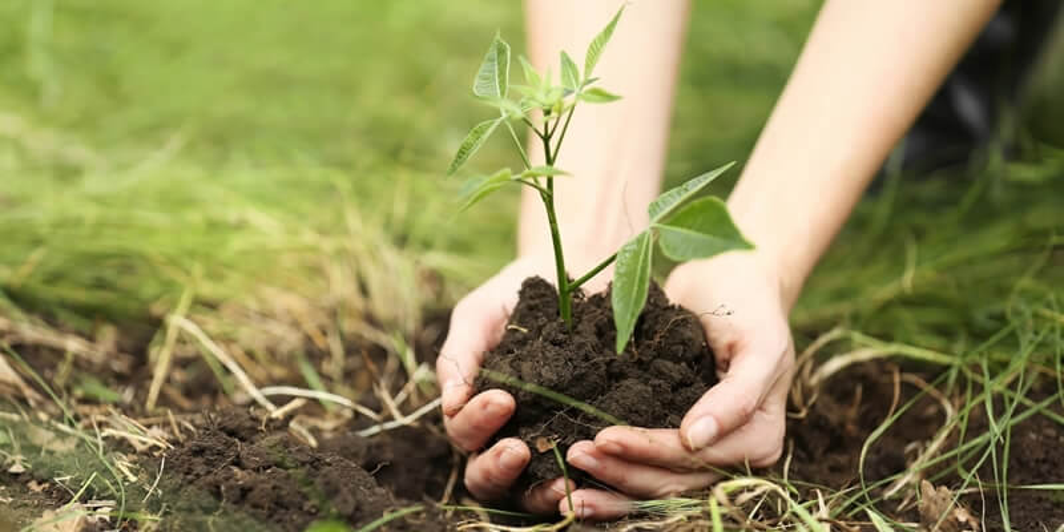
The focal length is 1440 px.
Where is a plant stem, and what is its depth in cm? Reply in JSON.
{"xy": [556, 236], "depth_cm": 64.6}
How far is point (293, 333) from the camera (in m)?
0.913
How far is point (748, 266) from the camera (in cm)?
74.4
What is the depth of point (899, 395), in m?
0.820
